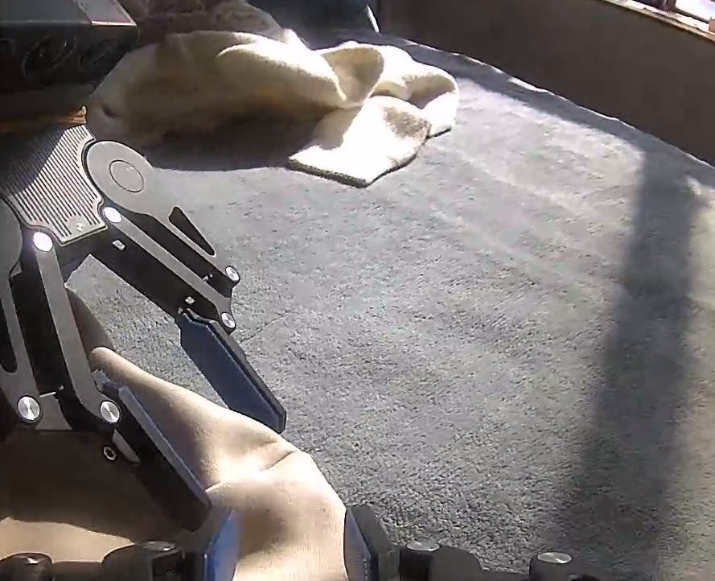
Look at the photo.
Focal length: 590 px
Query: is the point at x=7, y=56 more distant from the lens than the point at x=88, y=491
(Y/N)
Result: N.
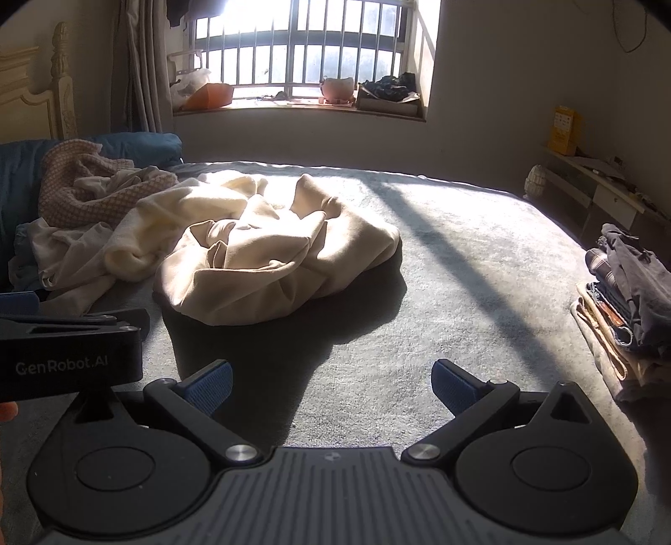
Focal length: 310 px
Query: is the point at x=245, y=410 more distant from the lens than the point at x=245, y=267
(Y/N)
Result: N.
